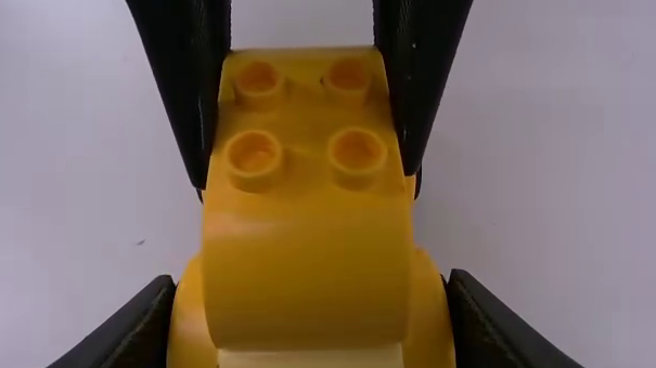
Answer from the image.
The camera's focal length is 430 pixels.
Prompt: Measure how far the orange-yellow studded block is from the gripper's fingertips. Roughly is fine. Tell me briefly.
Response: 32 mm.

